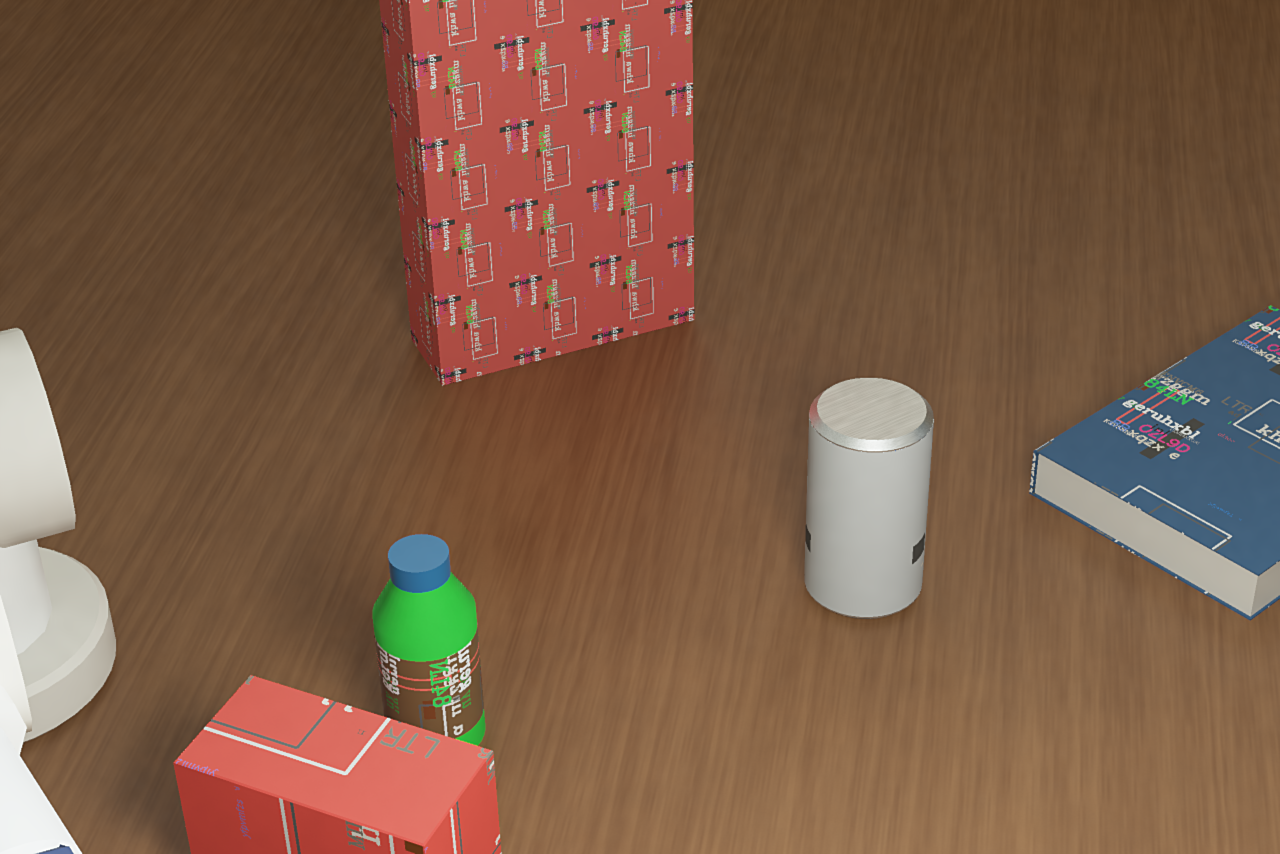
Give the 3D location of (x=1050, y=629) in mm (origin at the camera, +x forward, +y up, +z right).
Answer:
(1212, -111, 225)

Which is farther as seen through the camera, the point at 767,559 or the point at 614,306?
the point at 614,306

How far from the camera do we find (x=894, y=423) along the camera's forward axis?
3.815ft

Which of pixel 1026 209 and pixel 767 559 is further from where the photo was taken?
pixel 1026 209

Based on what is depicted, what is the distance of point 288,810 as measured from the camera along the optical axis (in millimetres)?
1010

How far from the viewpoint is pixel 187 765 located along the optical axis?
1.02m

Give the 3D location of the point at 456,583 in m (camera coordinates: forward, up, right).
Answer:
(1.101, -0.078, -0.091)

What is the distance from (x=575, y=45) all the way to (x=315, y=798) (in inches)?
20.45

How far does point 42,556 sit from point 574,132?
40.6cm

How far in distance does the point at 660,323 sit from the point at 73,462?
1.270 ft

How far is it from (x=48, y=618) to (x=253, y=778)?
22.2cm

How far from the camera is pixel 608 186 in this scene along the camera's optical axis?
1386 mm

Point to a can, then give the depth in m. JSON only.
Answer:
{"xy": [867, 497], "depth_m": 1.168}

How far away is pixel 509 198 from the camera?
1360 millimetres

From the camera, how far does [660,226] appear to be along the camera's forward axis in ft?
4.66

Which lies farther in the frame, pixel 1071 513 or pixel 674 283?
pixel 674 283

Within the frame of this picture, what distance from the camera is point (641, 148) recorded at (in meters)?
1.38

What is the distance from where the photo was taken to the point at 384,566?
126.8cm
